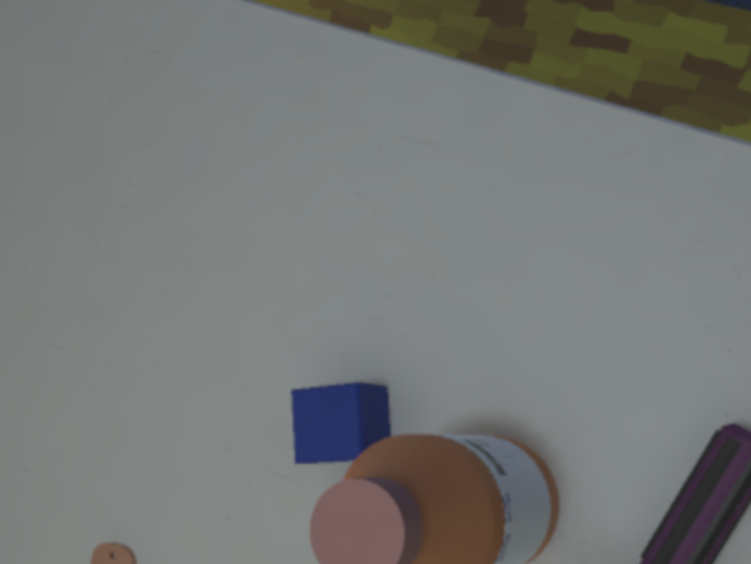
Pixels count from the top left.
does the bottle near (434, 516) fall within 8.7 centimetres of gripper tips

no

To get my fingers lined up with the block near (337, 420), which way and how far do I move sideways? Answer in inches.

left by 2.0 inches

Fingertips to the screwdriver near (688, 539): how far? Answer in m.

0.205 metres

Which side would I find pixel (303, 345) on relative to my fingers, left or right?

left

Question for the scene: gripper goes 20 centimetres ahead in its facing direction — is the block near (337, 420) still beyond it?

yes

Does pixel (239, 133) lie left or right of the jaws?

left

